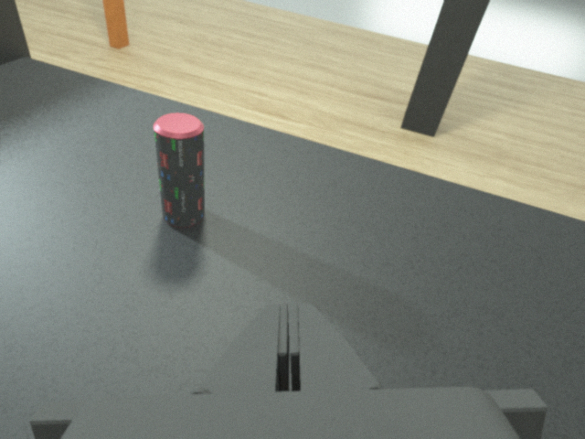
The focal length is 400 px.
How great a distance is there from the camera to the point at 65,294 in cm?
40.5

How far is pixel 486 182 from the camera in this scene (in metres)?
2.180

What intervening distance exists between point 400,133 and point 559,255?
6.671ft

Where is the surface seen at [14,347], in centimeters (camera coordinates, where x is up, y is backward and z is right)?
(-11.5, -35.6, -25.0)

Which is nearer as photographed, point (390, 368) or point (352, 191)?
point (390, 368)

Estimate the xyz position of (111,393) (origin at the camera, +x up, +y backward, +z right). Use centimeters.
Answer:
(-14.8, -33.8, -15.4)

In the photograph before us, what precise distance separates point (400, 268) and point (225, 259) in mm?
218

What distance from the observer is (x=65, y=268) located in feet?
1.411

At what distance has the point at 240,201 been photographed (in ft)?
1.828

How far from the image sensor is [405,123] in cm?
251.6

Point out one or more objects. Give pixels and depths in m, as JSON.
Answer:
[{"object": "can", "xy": [180, 168], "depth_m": 0.440}]

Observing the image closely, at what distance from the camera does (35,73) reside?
76.8 cm

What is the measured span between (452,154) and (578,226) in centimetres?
186.7

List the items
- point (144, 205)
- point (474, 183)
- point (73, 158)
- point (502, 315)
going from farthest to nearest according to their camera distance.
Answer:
point (474, 183)
point (73, 158)
point (144, 205)
point (502, 315)

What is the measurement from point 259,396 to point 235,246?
0.422 meters

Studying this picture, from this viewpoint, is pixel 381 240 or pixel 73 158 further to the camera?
pixel 73 158

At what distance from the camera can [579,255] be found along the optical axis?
569 millimetres

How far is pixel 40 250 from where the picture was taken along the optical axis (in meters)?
0.444
